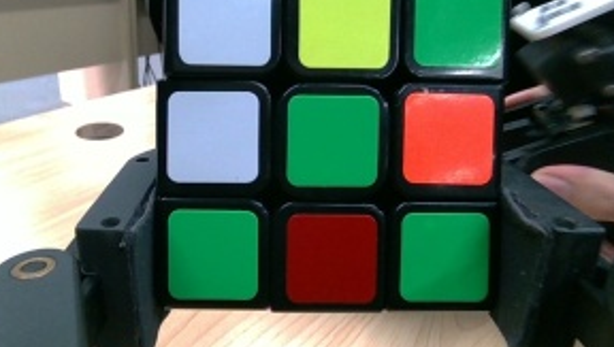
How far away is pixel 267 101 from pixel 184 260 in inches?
1.27

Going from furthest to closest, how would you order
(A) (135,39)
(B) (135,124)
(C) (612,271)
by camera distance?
(A) (135,39), (B) (135,124), (C) (612,271)

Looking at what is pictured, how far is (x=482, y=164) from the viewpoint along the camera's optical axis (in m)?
0.09

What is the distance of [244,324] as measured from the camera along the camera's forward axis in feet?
0.86

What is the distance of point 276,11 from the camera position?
79 mm

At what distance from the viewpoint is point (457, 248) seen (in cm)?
8.6

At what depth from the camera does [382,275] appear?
8.6 centimetres

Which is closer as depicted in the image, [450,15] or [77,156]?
[450,15]

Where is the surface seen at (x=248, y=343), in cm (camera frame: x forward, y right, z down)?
(25.0, -3.2, 9.3)

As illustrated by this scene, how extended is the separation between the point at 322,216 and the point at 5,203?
0.34 metres

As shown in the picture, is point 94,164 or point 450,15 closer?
point 450,15

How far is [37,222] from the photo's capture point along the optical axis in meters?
0.32

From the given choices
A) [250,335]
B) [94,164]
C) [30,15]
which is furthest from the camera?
[30,15]

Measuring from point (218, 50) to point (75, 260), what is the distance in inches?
1.66

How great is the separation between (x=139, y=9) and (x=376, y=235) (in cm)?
192.5

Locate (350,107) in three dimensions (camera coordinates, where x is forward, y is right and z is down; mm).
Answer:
(82, 7, -12)

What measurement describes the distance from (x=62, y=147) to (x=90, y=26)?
1420 millimetres

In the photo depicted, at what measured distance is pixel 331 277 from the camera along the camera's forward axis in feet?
0.28

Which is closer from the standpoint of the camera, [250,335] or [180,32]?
[180,32]

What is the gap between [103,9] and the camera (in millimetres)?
1648

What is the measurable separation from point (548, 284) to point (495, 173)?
0.069 feet

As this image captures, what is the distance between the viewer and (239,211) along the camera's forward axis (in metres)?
0.08

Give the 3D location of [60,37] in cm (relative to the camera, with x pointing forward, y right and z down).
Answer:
(154.2, -86.1, -47.8)
